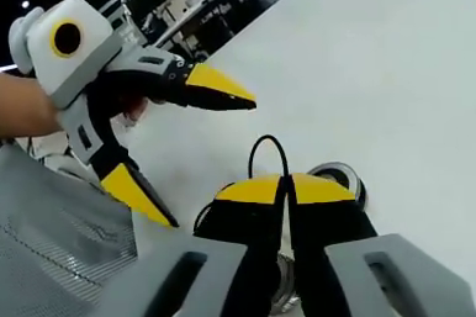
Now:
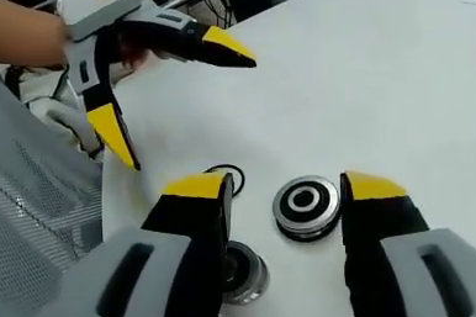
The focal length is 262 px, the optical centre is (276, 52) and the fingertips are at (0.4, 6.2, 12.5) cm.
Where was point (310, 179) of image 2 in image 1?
[328, 166]
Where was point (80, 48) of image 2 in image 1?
[72, 113]
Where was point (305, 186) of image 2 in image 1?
[323, 175]
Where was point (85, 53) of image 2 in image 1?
[79, 117]
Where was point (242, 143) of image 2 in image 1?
[259, 151]
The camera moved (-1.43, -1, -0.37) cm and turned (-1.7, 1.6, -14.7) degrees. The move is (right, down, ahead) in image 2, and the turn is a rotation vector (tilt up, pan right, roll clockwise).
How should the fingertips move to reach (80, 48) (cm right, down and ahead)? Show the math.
Same point in image 1: (72, 113)
Lens distortion: too large to triangulate
Depth ≈ 17.5 cm
Right of the camera ≈ -16.5 cm
Down from the camera ≈ -0.3 cm
Offset = (right, down, depth) − fingertips = (-16.5, -0.3, 17.5) − (0.4, 6.2, 12.5) = (-16.9, -6.5, 5.0) cm
Is that point where the fingertips would close? no
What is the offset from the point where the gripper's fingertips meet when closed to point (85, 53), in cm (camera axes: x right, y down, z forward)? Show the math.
Same point in image 1: (79, 117)
Lens distortion: too large to triangulate
Depth ≈ 17.3 cm
Right of the camera ≈ -15.6 cm
Down from the camera ≈ 0.1 cm
Offset = (right, down, depth) − fingertips = (-15.6, 0.1, 17.3) − (0.4, 6.2, 12.5) = (-16.0, -6.1, 4.8) cm
Is that point where the fingertips would close? no
